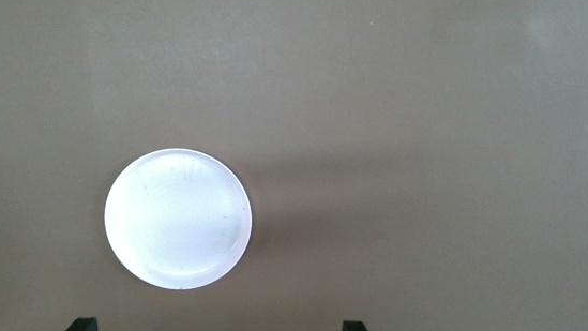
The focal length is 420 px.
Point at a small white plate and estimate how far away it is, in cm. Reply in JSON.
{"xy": [177, 209], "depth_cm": 53.5}
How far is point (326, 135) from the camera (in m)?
0.53
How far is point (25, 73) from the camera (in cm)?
50.0
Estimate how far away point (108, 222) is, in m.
0.52
